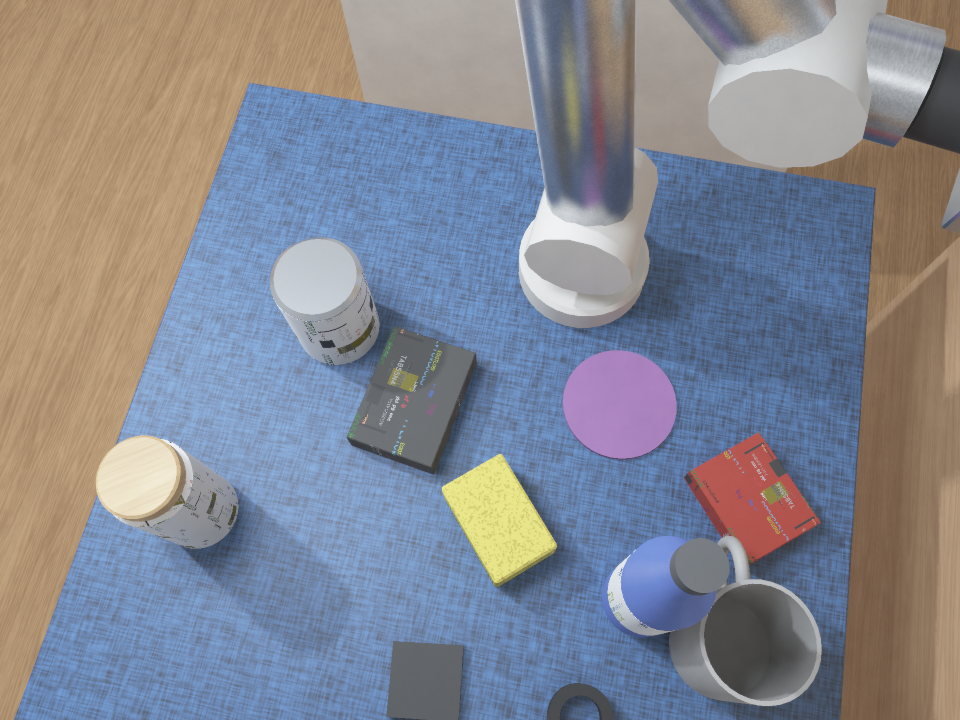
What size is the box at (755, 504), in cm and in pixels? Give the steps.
Real size ~ 8.5 cm
Edge pixels: (722, 453), (781, 545)
Size in the image = sqrt((781 - 722)**2 + (545 - 453)**2) = 109 px
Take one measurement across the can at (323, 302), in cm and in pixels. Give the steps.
Real size ~ 6.9 cm
Edge pixels: (287, 321), (366, 281)
Size in the image = sqrt((366 - 287)**2 + (321 - 281)**2) = 89 px
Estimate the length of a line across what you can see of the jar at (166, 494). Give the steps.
Real size ~ 6.3 cm
Edge pixels: (151, 533), (184, 450)
Size in the image = sqrt((184 - 151)**2 + (533 - 450)**2) = 89 px
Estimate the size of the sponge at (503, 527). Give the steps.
Real size ~ 8.9 cm
Edge pixels: (471, 471), (527, 569)
Size in the image = sqrt((527 - 471)**2 + (569 - 471)**2) = 113 px
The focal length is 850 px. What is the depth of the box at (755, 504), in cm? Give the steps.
Depth = focal length * real size / size in the image = 850 * 8.5 / 109 = 66.3 cm
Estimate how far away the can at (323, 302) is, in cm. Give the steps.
Depth = focal length * real size / size in the image = 850 * 6.9 / 89 = 65.9 cm
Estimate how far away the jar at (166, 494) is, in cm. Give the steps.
Depth = focal length * real size / size in the image = 850 * 6.3 / 89 = 60.2 cm
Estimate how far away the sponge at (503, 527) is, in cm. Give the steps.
Depth = focal length * real size / size in the image = 850 * 8.9 / 113 = 66.9 cm
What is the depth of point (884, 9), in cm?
49.4
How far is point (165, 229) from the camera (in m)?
1.643
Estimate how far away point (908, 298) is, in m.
0.982
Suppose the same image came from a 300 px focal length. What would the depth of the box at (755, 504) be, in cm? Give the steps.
Depth = focal length * real size / size in the image = 300 * 8.5 / 109 = 23.4 cm
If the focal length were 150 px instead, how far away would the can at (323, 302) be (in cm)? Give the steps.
Depth = focal length * real size / size in the image = 150 * 6.9 / 89 = 11.6 cm
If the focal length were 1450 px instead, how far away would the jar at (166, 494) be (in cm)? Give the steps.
Depth = focal length * real size / size in the image = 1450 * 6.3 / 89 = 102.6 cm
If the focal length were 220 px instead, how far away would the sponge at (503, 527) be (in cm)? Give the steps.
Depth = focal length * real size / size in the image = 220 * 8.9 / 113 = 17.3 cm
